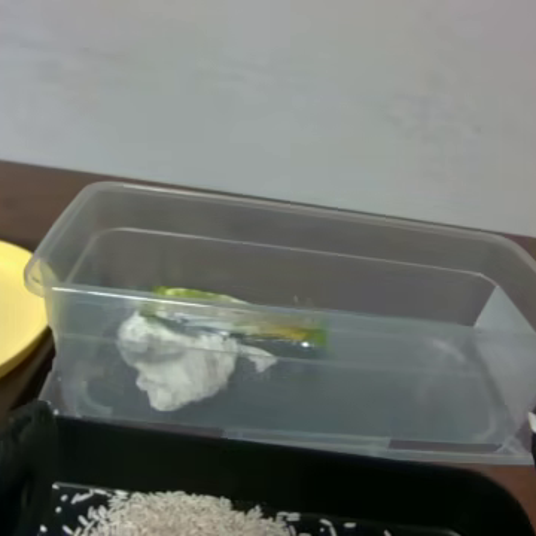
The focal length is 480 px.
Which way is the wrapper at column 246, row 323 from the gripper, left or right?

Left

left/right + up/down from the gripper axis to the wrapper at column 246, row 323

2.1 centimeters to the left / 5.8 centimeters down

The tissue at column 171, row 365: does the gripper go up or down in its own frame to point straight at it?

Down

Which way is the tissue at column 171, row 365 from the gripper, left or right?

Left

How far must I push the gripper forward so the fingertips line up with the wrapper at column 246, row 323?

14.0 centimeters

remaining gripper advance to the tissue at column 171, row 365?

14.2 centimeters

